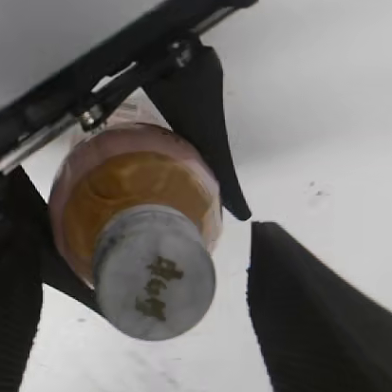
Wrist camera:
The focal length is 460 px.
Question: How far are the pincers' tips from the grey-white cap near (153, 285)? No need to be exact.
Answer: 14 millimetres

